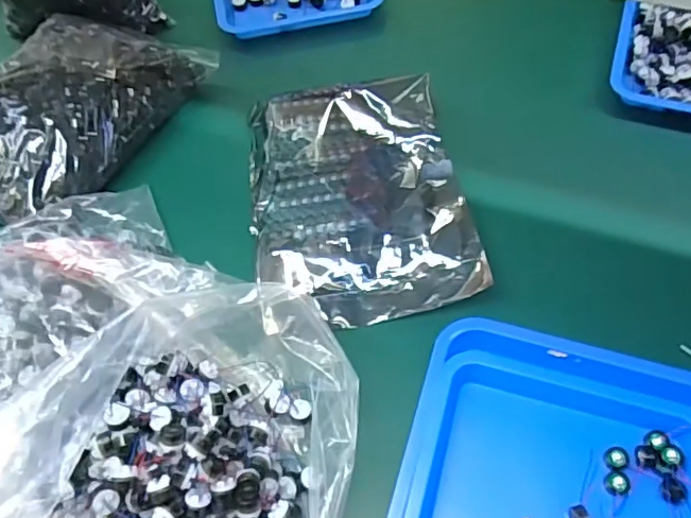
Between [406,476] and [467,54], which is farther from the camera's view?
[467,54]

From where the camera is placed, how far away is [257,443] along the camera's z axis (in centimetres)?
56.6

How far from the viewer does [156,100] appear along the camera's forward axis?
82.3 cm

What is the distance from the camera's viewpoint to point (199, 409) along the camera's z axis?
0.555 metres

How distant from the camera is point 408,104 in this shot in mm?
805

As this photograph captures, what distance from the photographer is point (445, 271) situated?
671 millimetres

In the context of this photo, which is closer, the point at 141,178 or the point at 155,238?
the point at 155,238

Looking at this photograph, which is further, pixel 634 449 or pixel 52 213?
pixel 52 213

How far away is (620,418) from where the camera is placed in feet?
1.876

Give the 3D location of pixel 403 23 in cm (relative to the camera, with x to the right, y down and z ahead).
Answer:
(9.3, -37.2, 94.3)

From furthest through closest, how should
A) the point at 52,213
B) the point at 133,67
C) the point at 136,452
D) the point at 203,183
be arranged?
the point at 203,183
the point at 133,67
the point at 52,213
the point at 136,452

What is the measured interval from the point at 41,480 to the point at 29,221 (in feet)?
1.132

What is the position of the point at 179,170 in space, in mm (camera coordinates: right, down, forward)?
(-242, -130, 884)

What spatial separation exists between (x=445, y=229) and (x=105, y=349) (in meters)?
0.384

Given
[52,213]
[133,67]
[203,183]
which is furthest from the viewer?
[203,183]

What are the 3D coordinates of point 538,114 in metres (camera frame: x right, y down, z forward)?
(0.298, -0.224, 0.912)

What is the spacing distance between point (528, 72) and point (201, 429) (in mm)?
699

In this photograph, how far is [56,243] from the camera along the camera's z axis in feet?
2.001

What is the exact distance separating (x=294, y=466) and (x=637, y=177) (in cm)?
64.6

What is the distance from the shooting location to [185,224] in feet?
2.929

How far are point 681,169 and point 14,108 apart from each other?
34.72 inches

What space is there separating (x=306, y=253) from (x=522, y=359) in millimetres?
260

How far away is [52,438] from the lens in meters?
0.457
